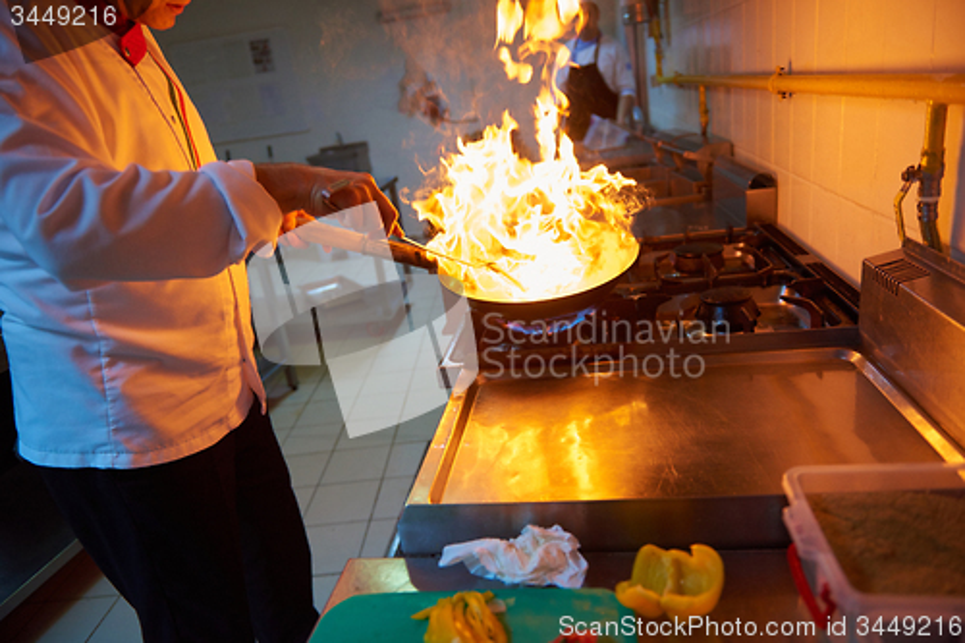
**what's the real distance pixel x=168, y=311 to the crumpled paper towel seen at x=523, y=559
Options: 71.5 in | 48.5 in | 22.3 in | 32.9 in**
22.3 in

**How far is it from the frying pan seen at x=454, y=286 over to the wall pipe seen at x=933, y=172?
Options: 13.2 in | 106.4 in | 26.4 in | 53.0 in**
26.4 in

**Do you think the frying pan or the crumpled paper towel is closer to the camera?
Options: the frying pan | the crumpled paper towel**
the crumpled paper towel

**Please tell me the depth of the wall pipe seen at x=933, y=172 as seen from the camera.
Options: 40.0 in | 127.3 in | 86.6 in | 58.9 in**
40.0 in

